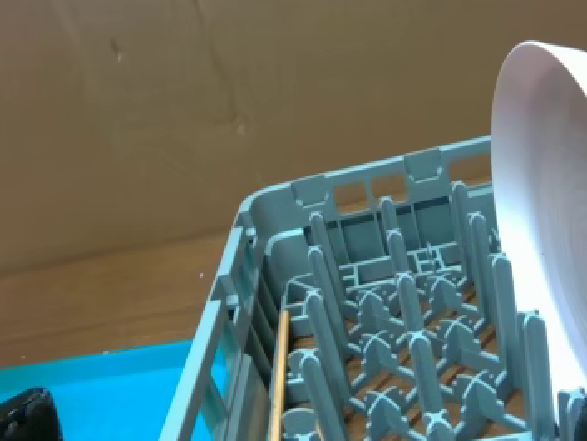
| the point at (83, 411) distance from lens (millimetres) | 413 |
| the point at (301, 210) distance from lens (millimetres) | 448 |
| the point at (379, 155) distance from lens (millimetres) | 600 |
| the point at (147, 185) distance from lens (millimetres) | 646 |
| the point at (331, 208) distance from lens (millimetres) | 447 |
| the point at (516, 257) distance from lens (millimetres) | 297 |
